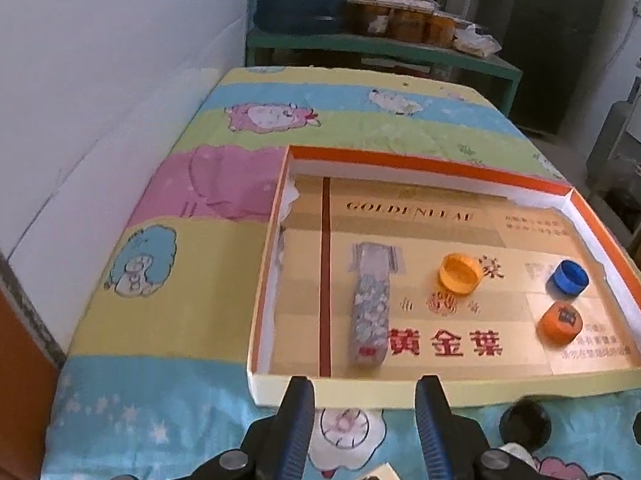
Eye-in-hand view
Operator: Which sits further from the lens, the dark fridge or the black cap at (x=525, y=423)?
(a) the dark fridge
(b) the black cap
Robot: a
Operator: Estimate the camera's range to the patterned flat pack.
(a) 630 millimeters
(b) 370 millimeters
(c) 127 millimeters
(d) 217 millimeters
Robot: d
Operator: From this vantage point, how far off is the blue cap at (x=569, y=278)?
(a) 608 millimeters
(b) 291 millimeters
Robot: b
Operator: How far does the camera sit from the yellow-orange cap at (x=459, y=273)?
(a) 265 millimeters
(b) 481 millimeters
Robot: a
Operator: What's the as-the-crow-flies distance from the dark fridge at (x=552, y=9) to the black cap at (x=525, y=423)?
(a) 2224 millimeters
(b) 466 millimeters
(c) 1018 millimeters
(d) 213 millimeters
Robot: a
Operator: Estimate the patterned flat pack's real width, not how big it looks in the image.
(a) 10 millimeters
(b) 21 millimeters
Robot: b
